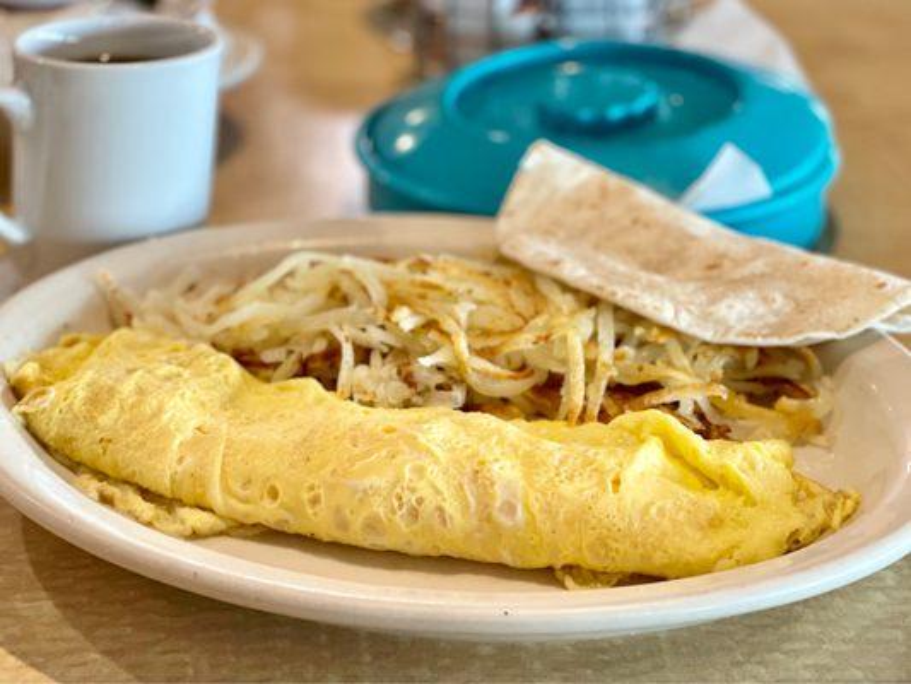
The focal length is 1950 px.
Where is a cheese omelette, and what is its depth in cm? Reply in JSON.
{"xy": [407, 465], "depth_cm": 56.3}
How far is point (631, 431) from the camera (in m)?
0.586
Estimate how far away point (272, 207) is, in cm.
84.5
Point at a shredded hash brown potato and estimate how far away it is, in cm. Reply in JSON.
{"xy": [481, 344], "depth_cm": 63.8}
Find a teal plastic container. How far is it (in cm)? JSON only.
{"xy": [602, 127], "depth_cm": 77.6}
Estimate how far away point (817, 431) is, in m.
0.621
